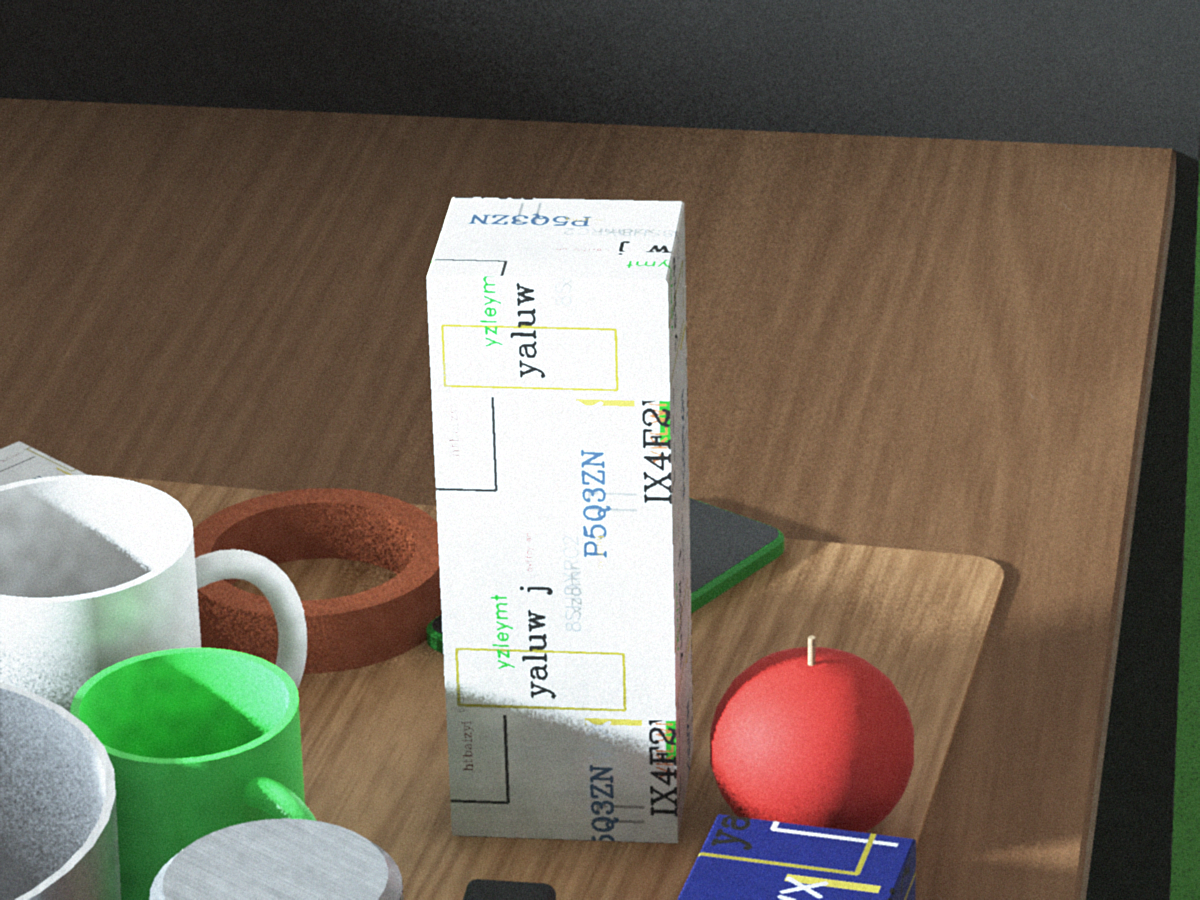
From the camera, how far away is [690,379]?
6.092ft

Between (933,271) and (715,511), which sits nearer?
(715,511)

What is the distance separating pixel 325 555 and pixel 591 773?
231 millimetres

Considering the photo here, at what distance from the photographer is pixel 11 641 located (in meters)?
1.49

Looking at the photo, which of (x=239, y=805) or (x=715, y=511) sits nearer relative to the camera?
(x=239, y=805)

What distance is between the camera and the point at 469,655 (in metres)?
1.51

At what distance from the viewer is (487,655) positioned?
1.51 meters

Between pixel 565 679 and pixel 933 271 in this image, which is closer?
pixel 565 679

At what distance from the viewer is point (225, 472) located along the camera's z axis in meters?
1.79

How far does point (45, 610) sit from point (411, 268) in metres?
0.51

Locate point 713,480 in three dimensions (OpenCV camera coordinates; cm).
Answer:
(4.5, 1.2, 177.7)

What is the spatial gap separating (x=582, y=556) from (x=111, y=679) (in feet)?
0.52

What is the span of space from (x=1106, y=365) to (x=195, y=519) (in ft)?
1.26

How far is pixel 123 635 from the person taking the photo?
1491 mm

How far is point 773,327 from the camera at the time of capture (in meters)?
1.90

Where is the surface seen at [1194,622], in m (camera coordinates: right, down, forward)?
(0.435, 0.126, 3.318)

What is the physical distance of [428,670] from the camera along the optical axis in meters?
1.64
